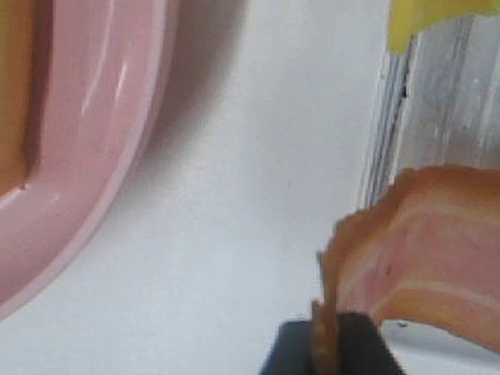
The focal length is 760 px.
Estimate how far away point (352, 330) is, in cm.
11.1
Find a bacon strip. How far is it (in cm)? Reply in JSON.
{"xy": [475, 253], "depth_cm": 18.7}
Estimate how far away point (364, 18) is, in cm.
18.7
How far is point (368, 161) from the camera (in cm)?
19.7
